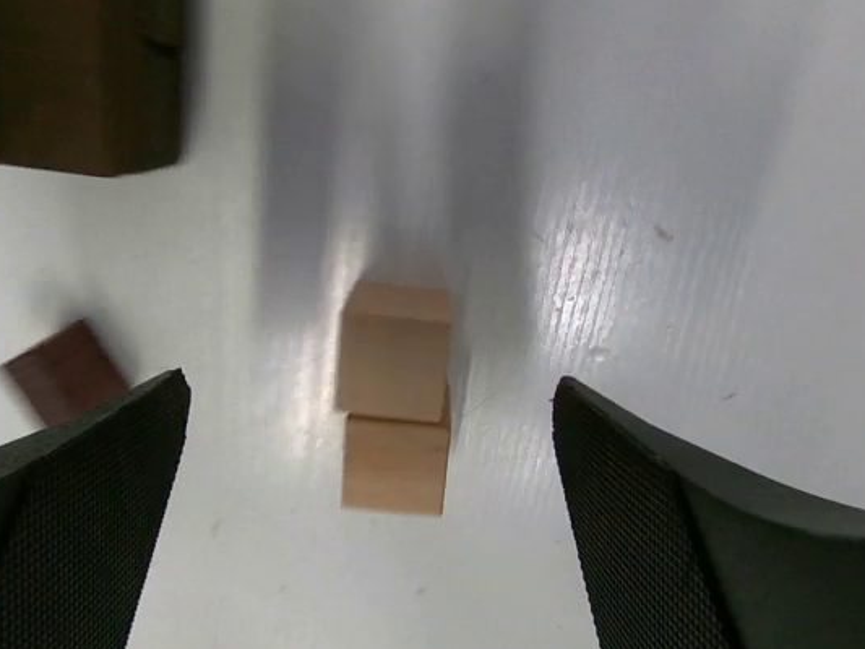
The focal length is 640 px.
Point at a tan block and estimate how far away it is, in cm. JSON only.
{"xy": [396, 330], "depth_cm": 16.8}
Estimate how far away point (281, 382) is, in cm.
20.6
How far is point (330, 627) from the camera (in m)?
0.237
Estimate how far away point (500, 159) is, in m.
0.180
